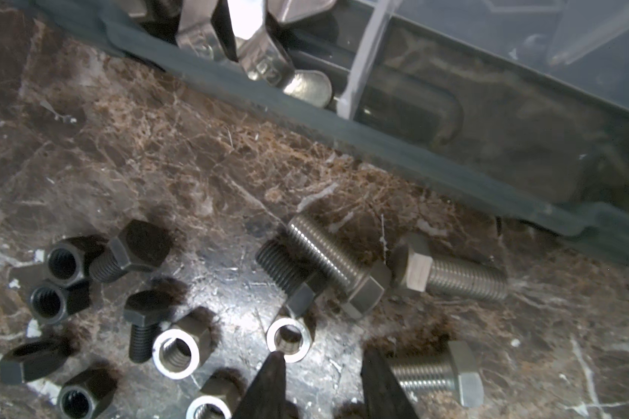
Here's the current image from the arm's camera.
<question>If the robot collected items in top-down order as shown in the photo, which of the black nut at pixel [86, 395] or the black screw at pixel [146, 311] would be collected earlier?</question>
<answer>the black screw</answer>
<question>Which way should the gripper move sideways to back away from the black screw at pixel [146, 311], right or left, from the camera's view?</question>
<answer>right</answer>
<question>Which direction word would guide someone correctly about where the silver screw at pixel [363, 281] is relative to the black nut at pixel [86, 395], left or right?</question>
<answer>right</answer>
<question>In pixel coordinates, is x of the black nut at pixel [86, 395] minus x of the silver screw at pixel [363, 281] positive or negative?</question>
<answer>negative</answer>
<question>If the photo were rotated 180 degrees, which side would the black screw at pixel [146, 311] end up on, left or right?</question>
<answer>right</answer>
